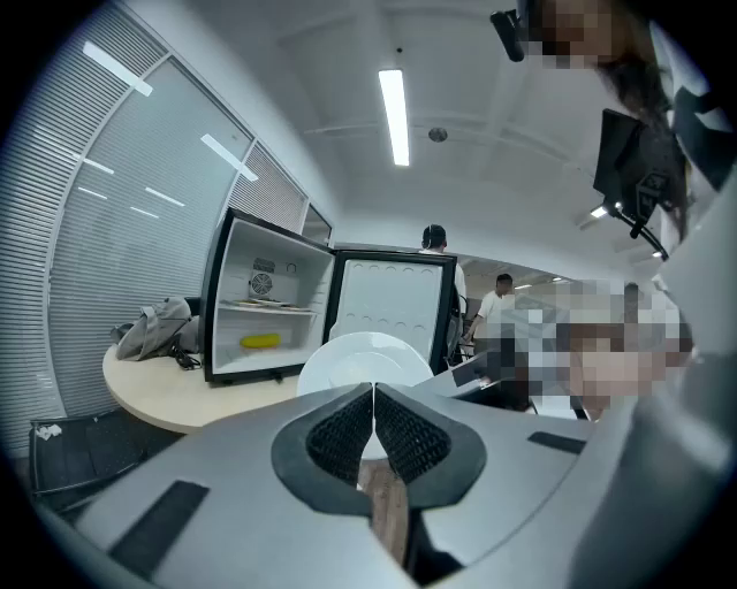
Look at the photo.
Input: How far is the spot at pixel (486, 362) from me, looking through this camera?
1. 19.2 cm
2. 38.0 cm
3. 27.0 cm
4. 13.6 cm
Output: 4. 13.6 cm
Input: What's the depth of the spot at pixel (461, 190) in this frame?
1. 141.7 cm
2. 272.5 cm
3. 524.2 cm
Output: 2. 272.5 cm
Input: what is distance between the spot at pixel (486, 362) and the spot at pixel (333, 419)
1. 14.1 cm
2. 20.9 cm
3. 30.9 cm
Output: 1. 14.1 cm
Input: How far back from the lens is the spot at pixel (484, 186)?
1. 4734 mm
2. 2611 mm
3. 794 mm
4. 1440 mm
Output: 2. 2611 mm
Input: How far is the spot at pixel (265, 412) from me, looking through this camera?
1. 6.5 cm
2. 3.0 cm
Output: 1. 6.5 cm
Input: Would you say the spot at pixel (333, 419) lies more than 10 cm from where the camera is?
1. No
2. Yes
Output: 1. No
